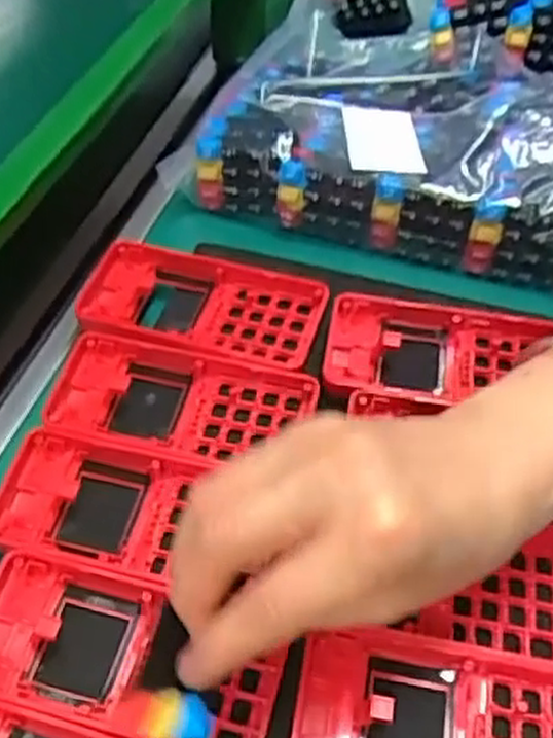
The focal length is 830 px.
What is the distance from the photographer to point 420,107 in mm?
540

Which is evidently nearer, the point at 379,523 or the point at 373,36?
the point at 379,523

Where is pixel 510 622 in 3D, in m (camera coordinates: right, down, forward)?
(0.096, 0.104, 0.337)

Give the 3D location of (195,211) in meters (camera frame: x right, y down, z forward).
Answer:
(-0.050, -0.095, 0.522)

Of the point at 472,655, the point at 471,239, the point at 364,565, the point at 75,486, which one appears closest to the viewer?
the point at 364,565

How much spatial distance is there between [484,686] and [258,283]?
0.776 feet

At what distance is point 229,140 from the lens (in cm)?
50.0

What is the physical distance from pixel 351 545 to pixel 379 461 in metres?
0.029

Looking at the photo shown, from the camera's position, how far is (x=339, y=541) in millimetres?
239

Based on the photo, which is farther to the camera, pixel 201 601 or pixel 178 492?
pixel 178 492

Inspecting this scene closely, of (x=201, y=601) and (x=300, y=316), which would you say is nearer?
(x=201, y=601)

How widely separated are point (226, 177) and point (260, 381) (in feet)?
0.505

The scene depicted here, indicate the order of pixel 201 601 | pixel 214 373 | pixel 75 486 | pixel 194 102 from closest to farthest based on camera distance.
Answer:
pixel 201 601
pixel 75 486
pixel 214 373
pixel 194 102

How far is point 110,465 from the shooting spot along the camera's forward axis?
37.7 centimetres

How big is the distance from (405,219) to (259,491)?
0.880 feet

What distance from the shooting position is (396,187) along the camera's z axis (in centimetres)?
47.8

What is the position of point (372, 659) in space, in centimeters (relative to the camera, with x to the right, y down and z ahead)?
(3.9, 11.5, 32.1)

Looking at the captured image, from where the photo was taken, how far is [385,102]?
542 millimetres

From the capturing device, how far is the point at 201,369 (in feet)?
1.353

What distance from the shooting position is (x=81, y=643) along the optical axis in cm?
32.3

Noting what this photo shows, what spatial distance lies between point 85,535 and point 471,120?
35.0 cm

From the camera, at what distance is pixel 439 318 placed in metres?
0.442

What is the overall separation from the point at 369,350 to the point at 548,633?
0.166 m
